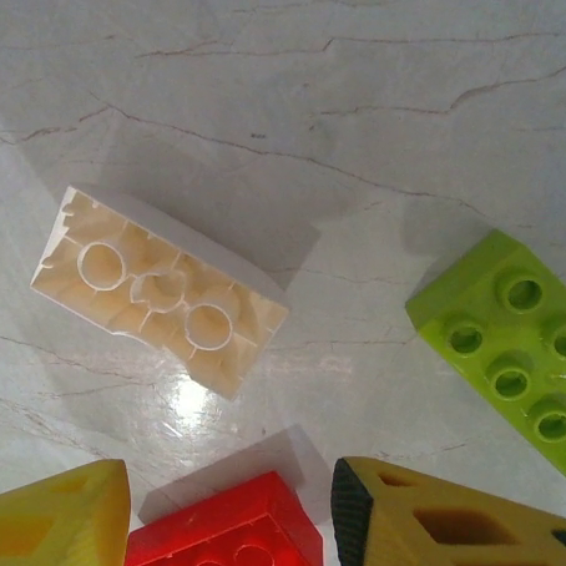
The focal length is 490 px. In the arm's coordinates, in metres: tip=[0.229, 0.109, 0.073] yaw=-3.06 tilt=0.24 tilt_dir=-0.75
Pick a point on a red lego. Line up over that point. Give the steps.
Red lego: pixel (223, 555)
Where the gripper would land: (262, 356)
Gap right in the picture ≈ -0.011 m
Gap up in the picture ≈ -0.060 m
Picture right, in the arm's axes = (cos(yaw), sin(yaw)) = (cos(-3.06), sin(-3.06)) = (-0.997, -0.082)
Picture up, in the arm's axes = (-sin(yaw), cos(yaw)) = (0.082, -0.997)
Move = gap right × picture right + gap up × picture up = -0.011 × (-0.997, -0.082) + (-0.060) × (0.082, -0.997) = (0.006, 0.061) m
Goal = tip + move = (0.229, 0.109) + (0.006, 0.061) = (0.235, 0.170) m
Distance to move = √(0.006² + 0.061²) = 0.061 m
Lined up already (within 0.02 m)? 0.061 ≥ 0.02, so no
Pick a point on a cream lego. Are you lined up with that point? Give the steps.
Cream lego: pixel (161, 306)
Where the gripper would land: (262, 356)
Gap right in the picture ≈ -0.026 m
Gap up in the picture ≈ 0.021 m
Picture right, in the arm's axes = (cos(yaw), sin(yaw)) = (cos(-3.06), sin(-3.06)) = (-0.997, -0.082)
Picture up, in the arm's axes = (-sin(yaw), cos(yaw)) = (0.082, -0.997)
Move = gap right × picture right + gap up × picture up = -0.026 × (-0.997, -0.082) + 0.021 × (0.082, -0.997) = (0.028, -0.019) m
Goal = tip + move = (0.229, 0.109) + (0.028, -0.019) = (0.257, 0.090) m
Distance to move = √(0.028² + (-0.019)²) = 0.034 m
Lined up (within 0.02 m)? 0.034 ≥ 0.02, so no
